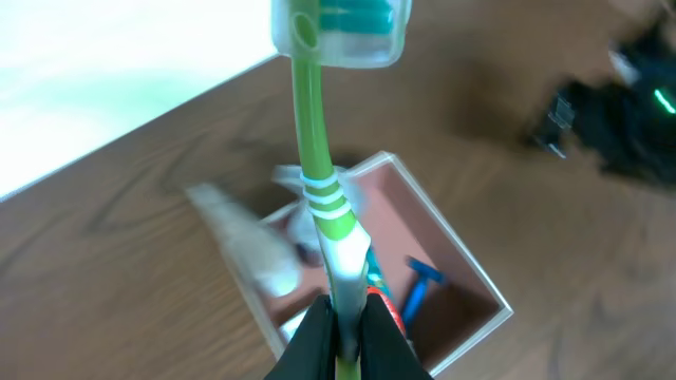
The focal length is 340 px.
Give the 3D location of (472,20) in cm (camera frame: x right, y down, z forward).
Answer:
(22.6, -29.0, 57.9)

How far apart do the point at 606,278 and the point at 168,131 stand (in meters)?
0.59

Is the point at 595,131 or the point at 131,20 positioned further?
the point at 131,20

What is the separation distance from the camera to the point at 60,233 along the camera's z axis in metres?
0.41

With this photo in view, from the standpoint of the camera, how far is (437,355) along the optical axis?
327mm

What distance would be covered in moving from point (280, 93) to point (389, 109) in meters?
0.16

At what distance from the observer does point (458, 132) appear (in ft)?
1.59

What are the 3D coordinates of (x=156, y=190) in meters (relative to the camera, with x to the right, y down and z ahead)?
(-0.235, -0.001, 0.438)

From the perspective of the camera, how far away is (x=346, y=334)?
86 mm

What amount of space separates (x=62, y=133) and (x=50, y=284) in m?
0.18

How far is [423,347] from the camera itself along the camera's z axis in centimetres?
36.9

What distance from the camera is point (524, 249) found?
41.9 cm

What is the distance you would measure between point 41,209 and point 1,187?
1.93 inches

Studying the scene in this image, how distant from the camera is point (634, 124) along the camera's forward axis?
25.8 centimetres

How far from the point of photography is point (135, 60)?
39.5cm

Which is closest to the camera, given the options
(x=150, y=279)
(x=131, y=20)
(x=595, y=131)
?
(x=595, y=131)

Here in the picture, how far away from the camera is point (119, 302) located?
1.256ft

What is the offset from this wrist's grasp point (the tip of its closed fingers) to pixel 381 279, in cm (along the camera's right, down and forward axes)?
(4.8, 6.5, 28.7)

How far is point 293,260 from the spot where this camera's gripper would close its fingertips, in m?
0.21

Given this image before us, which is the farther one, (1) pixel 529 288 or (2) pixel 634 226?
(2) pixel 634 226

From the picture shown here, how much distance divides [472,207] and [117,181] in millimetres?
460

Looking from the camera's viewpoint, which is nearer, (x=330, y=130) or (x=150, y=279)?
(x=150, y=279)

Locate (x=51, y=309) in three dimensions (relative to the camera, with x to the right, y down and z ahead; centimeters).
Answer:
(-32.1, 13.2, 37.8)

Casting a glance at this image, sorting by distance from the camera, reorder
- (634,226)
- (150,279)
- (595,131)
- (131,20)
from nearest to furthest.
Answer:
1. (595,131)
2. (131,20)
3. (150,279)
4. (634,226)

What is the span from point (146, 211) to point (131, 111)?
135 millimetres

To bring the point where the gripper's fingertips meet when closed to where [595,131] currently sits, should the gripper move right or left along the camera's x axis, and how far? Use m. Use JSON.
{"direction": "right", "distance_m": 0.212}

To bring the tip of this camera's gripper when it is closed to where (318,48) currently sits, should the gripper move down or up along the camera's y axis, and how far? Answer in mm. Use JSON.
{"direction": "up", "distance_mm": 61}
